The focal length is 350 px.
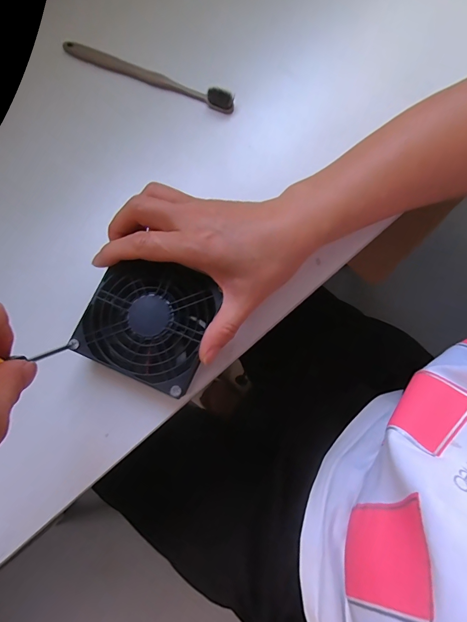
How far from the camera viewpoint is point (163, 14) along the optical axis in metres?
0.54

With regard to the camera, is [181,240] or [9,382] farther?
[181,240]

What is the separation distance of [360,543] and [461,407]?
11.1 centimetres

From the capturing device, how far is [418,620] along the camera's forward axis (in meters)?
0.16

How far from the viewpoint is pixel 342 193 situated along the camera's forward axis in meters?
0.25

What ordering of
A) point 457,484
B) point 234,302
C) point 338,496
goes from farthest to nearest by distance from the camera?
point 338,496 > point 234,302 > point 457,484

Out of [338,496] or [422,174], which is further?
[338,496]

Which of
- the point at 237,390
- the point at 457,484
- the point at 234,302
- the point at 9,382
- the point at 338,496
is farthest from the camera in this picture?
the point at 237,390

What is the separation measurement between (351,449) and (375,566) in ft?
0.62

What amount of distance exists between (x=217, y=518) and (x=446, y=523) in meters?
0.34

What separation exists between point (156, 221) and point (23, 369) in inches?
5.05

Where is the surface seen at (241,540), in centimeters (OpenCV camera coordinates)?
(1.0, 27.6, 42.0)

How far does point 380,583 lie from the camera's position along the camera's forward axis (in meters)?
0.19

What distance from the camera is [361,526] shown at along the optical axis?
0.23 m

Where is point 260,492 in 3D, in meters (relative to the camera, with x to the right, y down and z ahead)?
(0.036, 0.239, 0.458)

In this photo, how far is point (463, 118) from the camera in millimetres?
255

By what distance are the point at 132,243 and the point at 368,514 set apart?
0.24 meters

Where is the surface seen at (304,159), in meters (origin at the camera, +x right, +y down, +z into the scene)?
(0.167, -0.357, 0.820)

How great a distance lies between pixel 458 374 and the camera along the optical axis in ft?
0.79

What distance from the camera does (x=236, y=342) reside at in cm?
28.8

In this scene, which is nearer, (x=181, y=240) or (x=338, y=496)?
(x=181, y=240)

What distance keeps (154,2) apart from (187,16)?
52mm

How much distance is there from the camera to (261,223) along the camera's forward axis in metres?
0.24
